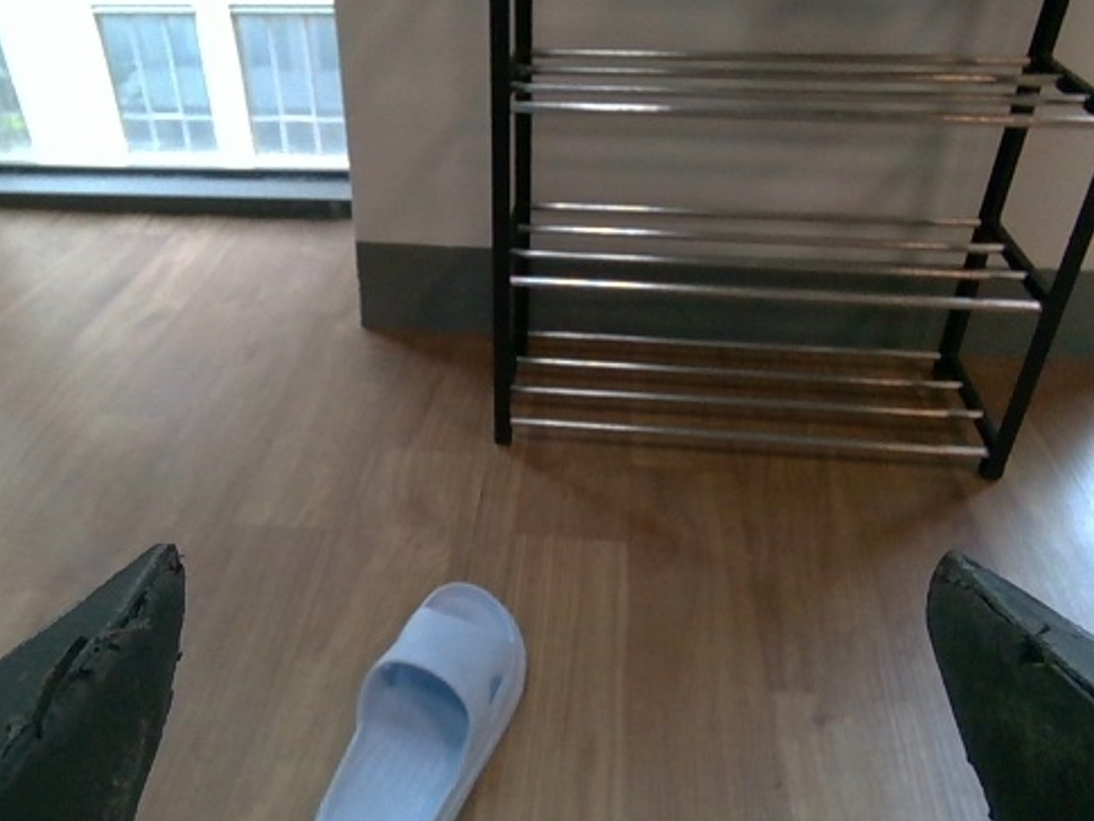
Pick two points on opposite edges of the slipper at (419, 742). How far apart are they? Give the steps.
True size: about 10.3 cm
Edges: (357, 708), (477, 774)
Apparent size = sqrt((477 - 357)^2 + (774 - 708)^2) = 137 px
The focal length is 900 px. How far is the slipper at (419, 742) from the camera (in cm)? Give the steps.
Distance = focal length * true size / apparent size = 900 * 10.3 / 137 = 67.7 cm
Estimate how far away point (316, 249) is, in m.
1.374
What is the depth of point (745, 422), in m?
0.987
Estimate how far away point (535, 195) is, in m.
1.076
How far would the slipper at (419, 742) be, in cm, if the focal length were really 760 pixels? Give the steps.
Distance = focal length * true size / apparent size = 760 * 10.3 / 137 = 57.1 cm
